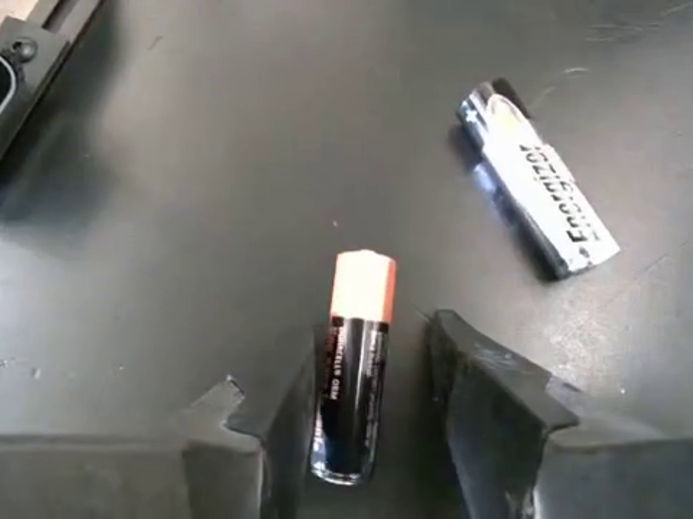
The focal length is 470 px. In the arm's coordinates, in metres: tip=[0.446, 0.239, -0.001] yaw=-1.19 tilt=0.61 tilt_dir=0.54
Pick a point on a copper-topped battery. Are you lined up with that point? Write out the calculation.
Copper-topped battery: pixel (350, 378)
Where the gripper would land if lowered straight down: (370, 344)
Error right in the image ≈ -0.004 m
Error up in the image ≈ -0.008 m
Image right, in the arm's axes = (cos(yaw), sin(yaw)) = (cos(-1.19), sin(-1.19)) = (0.372, -0.928)
Image up, in the arm's axes = (-sin(yaw), cos(yaw)) = (0.928, 0.372)
Move = error right · image right + error up · image up = -0.004 · (0.372, -0.928) + (-0.008) · (0.928, 0.372) = (-0.009, 0.001) m
Target = tip + move = (0.446, 0.239) + (-0.009, 0.001) = (0.437, 0.240) m
Length of the move = √((-0.009)² + 0.001²) = 0.009 m
Lined up (within 0.02 m)? 0.009 < 0.02, so yes
